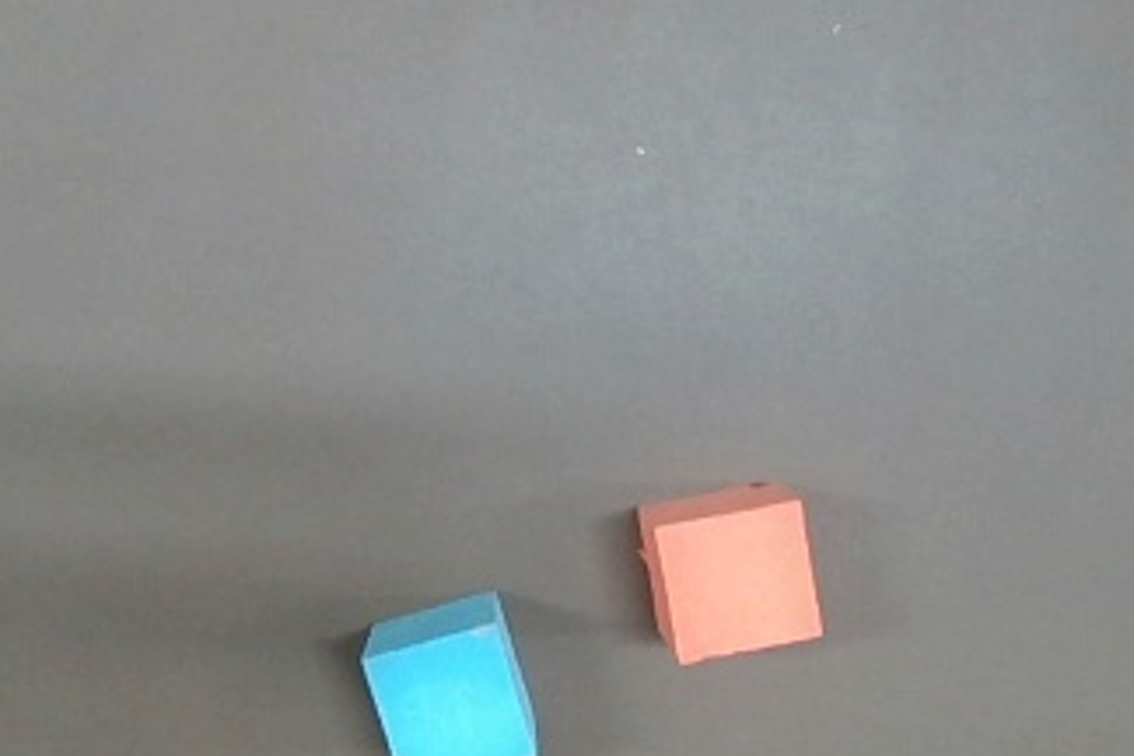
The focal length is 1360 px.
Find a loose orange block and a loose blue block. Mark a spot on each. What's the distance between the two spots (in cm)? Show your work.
Loose orange block: pixel (729, 579), depth ≈ 55.8 cm
Loose blue block: pixel (449, 698), depth ≈ 56.2 cm
Difference across the image ≈ 12.6 cm
Depth difference = 56.2 - 55.8 = 0.4 cm
Distance = √(difference across the image² + depth difference²) = √(12.6² + 0.4²) = 12.6 cm
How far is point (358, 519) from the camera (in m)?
0.612
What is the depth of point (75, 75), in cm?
59.5
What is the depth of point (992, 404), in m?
0.613
